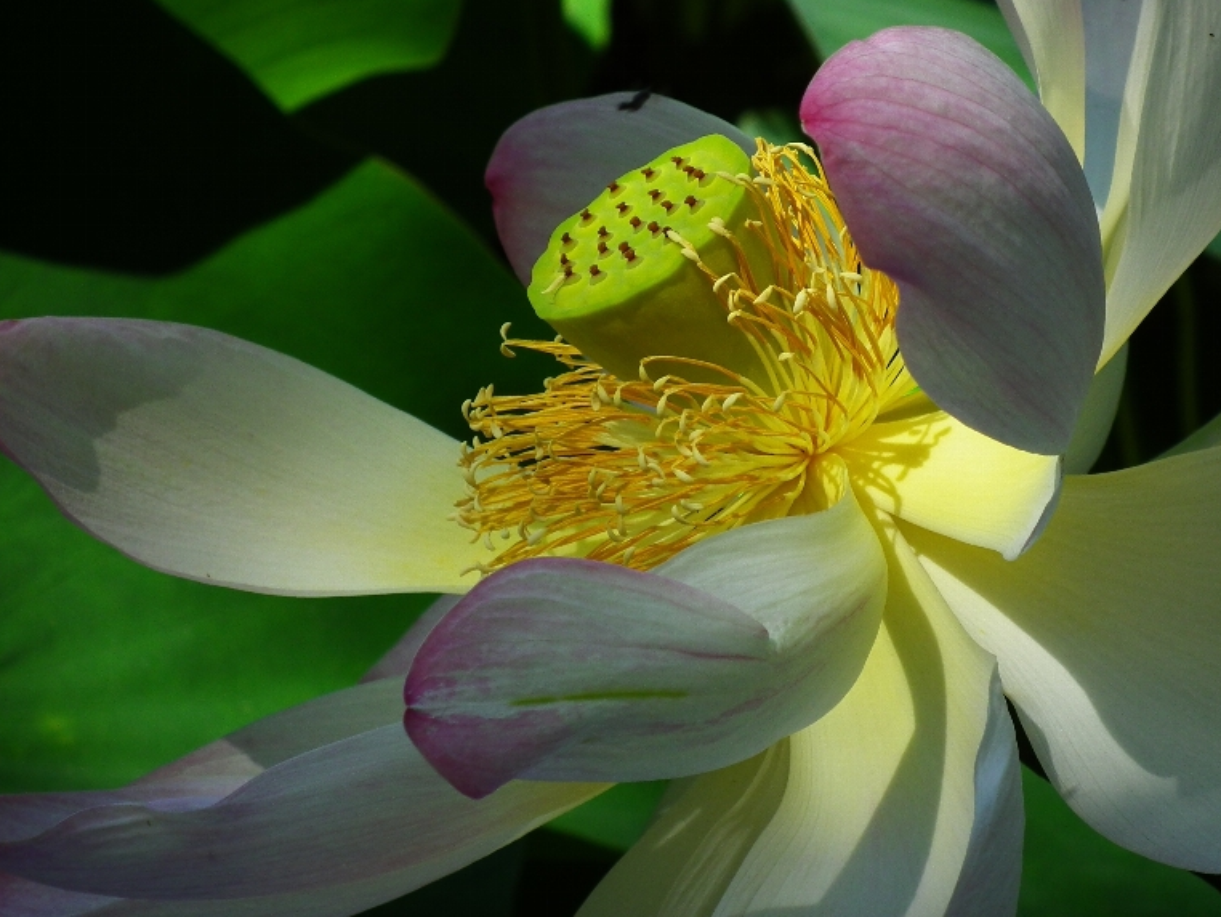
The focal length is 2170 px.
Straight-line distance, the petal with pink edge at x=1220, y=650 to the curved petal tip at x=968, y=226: 3.1in.
